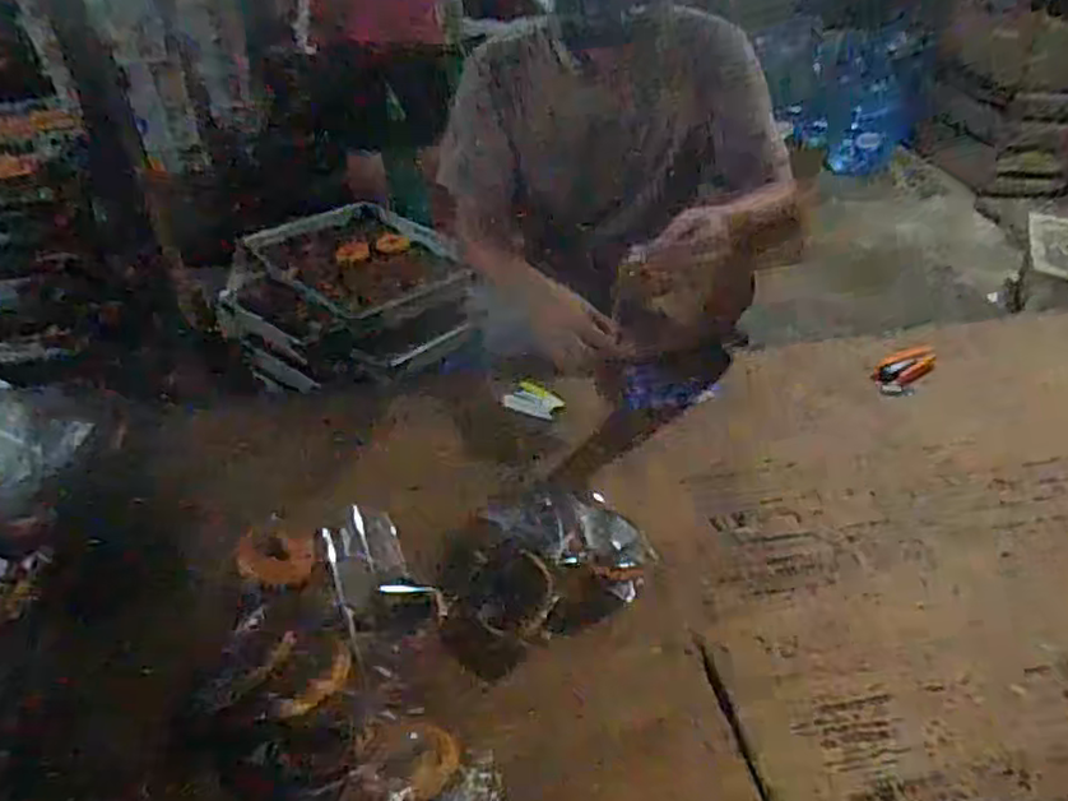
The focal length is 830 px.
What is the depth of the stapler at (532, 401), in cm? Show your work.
Endpoints: (507, 390), (563, 410)
Actual size ≈ 8.4 cm
Size in the image = √((563 − 507)² + (410 − 390)²) = 59 px
Distance = focal length × actual size ÷ size in the image = 830 × 8.4 ÷ 59 = 118.2 cm
